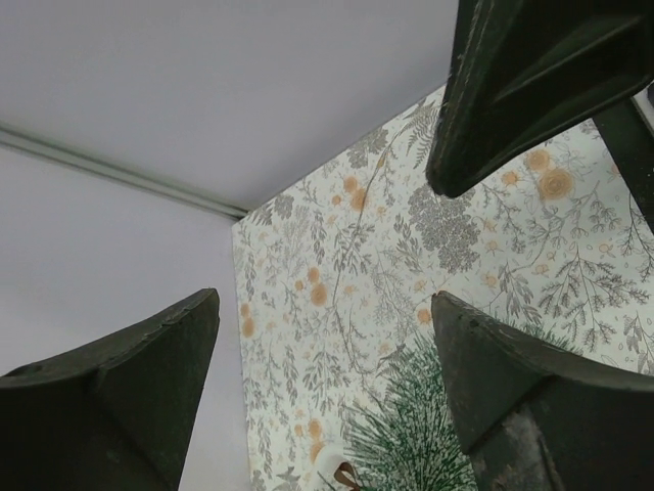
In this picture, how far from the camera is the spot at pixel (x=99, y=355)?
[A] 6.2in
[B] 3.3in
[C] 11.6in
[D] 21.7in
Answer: B
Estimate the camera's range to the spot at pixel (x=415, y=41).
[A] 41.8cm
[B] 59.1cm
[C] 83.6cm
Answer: B
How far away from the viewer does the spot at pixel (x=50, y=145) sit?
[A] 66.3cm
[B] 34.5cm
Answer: A
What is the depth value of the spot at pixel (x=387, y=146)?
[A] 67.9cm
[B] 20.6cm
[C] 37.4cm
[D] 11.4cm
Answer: A
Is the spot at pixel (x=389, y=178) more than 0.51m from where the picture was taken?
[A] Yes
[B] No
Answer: A
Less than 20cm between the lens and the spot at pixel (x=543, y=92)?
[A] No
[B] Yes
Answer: B
